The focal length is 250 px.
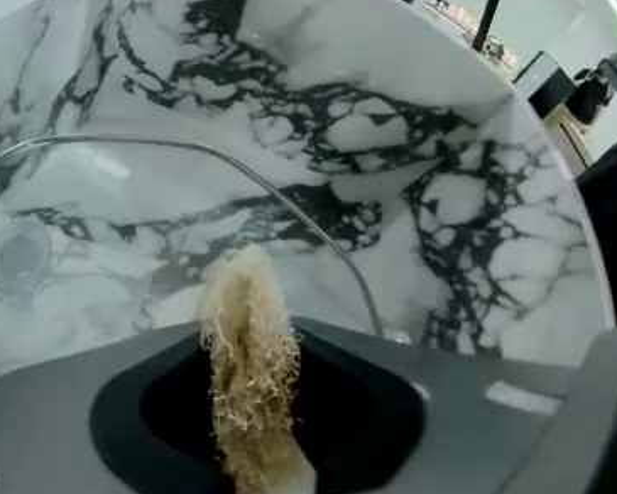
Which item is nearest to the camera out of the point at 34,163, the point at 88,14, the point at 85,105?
the point at 88,14

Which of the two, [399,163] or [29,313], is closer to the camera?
[29,313]

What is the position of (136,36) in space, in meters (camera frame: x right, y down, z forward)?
(-0.142, -0.179, 0.139)

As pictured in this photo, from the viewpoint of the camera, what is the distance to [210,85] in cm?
18.0

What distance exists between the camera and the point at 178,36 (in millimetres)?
140

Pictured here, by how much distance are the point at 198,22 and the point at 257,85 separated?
0.068m

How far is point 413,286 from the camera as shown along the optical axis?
0.616 feet

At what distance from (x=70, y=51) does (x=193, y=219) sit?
0.171m

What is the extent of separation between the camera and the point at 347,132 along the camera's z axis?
0.204 metres

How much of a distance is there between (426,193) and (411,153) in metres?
0.037

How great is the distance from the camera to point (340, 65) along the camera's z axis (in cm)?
15.2

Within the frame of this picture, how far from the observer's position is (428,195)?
0.209m

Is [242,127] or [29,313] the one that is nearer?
[29,313]

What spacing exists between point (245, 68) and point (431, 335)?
227mm

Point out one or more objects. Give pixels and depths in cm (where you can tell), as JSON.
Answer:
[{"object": "marble sink", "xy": [362, 107], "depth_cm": 18.0}, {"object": "glass pot lid", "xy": [83, 276]}, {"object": "scrubber", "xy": [252, 361]}]

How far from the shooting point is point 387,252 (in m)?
0.234

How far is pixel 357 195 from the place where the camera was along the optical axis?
0.260 meters

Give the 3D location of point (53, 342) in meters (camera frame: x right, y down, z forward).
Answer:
(-0.158, 0.073, 0.115)
